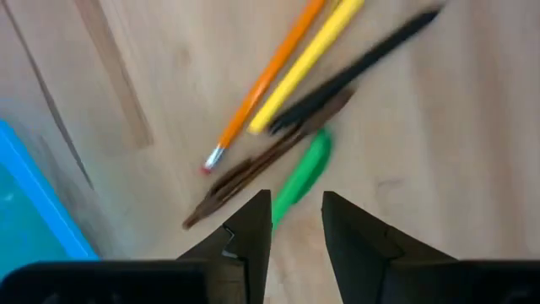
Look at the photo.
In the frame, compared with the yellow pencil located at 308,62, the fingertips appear lower.
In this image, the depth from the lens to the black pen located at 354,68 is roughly 0.19 meters.
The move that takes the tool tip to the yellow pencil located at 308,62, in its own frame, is 0.01 meters to the right, 0.05 meters up and 0.10 meters forward.
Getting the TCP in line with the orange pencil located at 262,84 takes 0.02 meters to the left and 0.04 meters up.
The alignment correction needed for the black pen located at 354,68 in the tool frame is 0.05 meters to the right and 0.05 meters up.
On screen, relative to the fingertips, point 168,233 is lower.
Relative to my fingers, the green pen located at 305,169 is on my right.
